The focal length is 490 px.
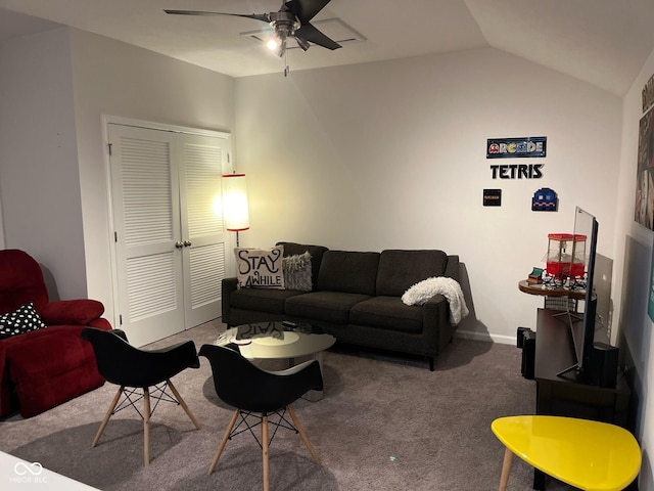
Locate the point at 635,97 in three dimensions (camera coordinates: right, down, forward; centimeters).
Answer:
(193, -93, 309)

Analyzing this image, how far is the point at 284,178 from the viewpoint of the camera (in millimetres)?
5289

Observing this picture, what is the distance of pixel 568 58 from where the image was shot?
336 centimetres

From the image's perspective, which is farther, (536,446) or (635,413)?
(635,413)

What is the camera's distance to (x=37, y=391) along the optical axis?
3145mm

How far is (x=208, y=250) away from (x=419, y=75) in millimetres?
2705

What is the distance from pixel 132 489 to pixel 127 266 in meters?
2.27

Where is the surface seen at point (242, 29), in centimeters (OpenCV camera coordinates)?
(-64, -163, 372)

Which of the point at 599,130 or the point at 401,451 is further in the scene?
the point at 599,130

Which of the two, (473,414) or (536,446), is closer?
(536,446)

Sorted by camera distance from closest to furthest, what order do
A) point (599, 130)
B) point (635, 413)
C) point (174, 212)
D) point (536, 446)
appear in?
point (536, 446), point (635, 413), point (599, 130), point (174, 212)

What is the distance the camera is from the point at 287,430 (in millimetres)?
2908

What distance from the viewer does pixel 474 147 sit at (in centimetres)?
439

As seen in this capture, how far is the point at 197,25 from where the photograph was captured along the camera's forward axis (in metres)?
3.62

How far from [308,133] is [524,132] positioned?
210 centimetres

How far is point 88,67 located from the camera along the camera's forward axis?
152 inches

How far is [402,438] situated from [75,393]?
2.24 meters

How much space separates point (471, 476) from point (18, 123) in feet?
13.9

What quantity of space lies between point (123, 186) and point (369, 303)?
230cm

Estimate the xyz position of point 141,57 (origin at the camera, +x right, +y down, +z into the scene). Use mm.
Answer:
(-1615, -1633, 4293)

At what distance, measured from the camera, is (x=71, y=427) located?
9.82 feet

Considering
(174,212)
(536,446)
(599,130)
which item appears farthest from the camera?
(174,212)

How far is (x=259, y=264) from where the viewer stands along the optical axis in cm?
477
